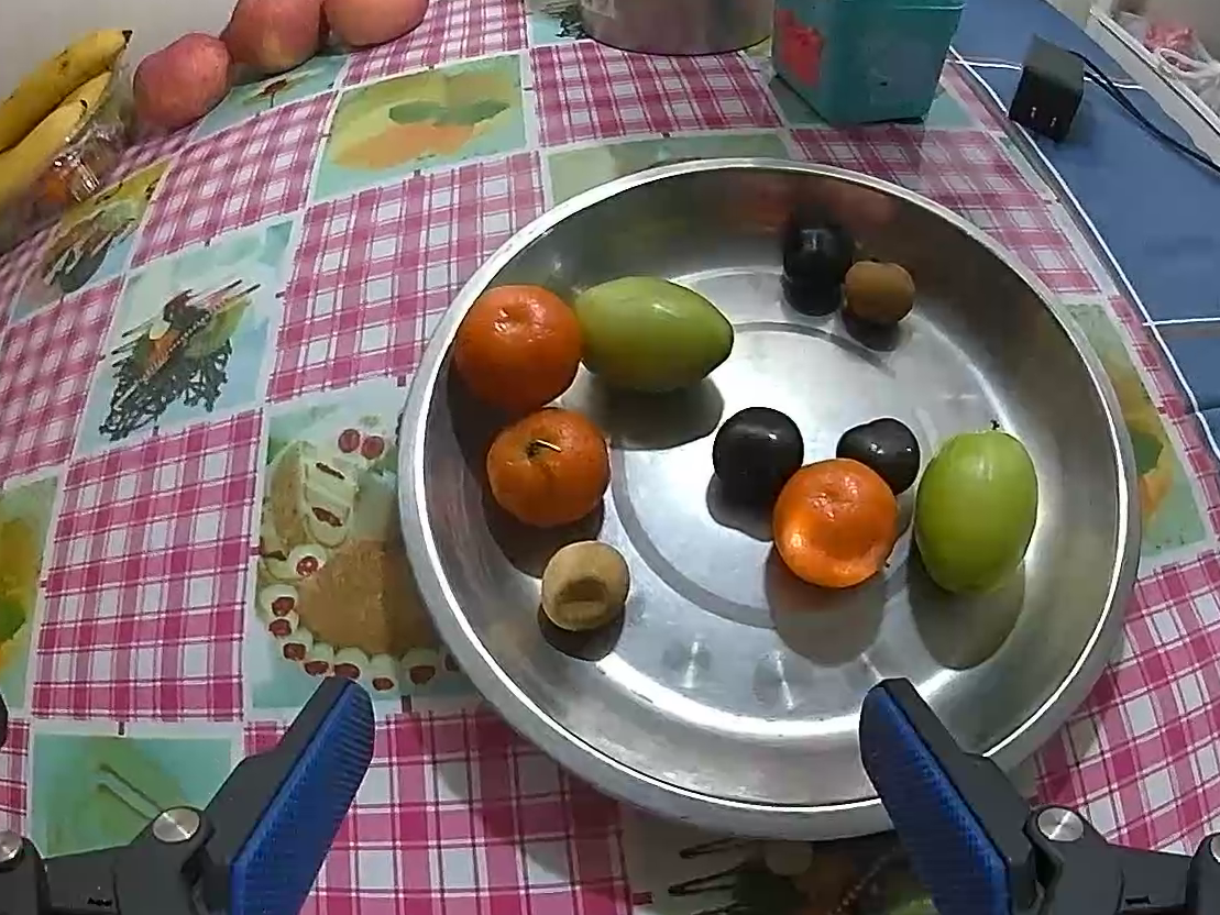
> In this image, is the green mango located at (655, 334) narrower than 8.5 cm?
yep
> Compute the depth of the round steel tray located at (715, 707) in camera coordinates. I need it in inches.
7.3 in
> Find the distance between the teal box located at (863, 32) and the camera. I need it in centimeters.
23.4 cm
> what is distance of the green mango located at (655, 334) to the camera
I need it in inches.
7.9 in
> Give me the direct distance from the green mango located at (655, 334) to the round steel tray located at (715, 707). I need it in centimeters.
11.1 cm
